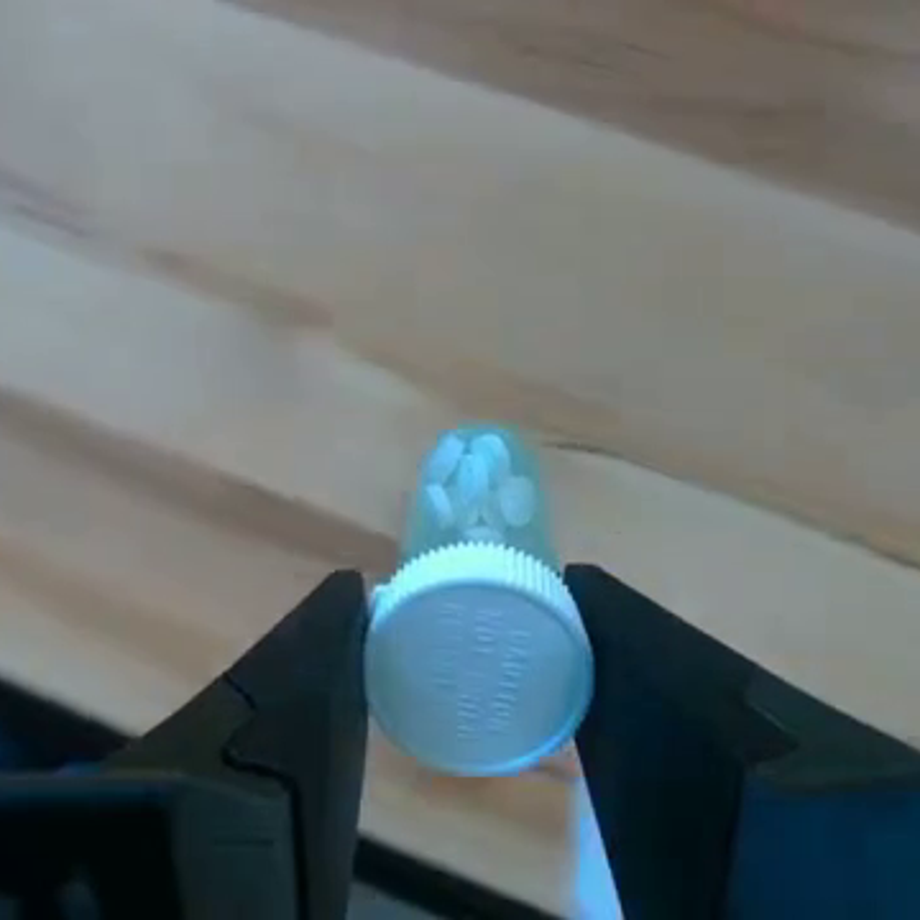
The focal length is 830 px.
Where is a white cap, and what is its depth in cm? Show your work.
Location: (474, 647)
Edges: (479, 543), (479, 773)
Span in pixels = 773 - 543 = 230 px
Actual span ≈ 2.6 cm
Depth = focal length * actual span / span in pixels = 830 * 2.6 / 230 = 9.4 cm
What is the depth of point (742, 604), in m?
0.159
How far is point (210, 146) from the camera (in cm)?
14.5
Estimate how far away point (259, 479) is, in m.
0.176
